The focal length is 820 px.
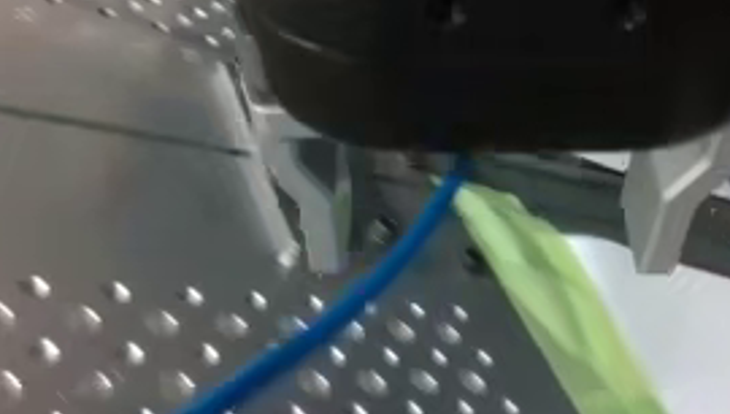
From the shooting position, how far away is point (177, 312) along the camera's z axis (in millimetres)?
227

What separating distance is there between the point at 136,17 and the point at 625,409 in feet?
0.784

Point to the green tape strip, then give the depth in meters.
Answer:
(563, 323), 0.315 meters

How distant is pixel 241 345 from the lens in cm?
23.0

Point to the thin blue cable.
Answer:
(296, 353)

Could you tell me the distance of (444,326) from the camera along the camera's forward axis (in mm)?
279

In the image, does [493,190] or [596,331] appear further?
[493,190]

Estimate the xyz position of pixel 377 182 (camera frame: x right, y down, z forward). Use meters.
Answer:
(0.005, -0.010, 0.324)

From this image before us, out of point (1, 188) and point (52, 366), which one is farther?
point (1, 188)

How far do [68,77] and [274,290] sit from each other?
0.102 m

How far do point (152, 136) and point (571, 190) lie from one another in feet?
0.718

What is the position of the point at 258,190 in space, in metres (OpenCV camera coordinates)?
(-0.036, -0.006, 0.285)

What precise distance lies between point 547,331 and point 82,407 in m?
0.175

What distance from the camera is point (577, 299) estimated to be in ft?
1.084

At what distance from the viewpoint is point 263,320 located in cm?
24.0

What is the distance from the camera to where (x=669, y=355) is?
1.110ft

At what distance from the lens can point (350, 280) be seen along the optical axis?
0.892 feet

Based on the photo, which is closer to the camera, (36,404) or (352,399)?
(36,404)

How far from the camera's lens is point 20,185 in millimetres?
235
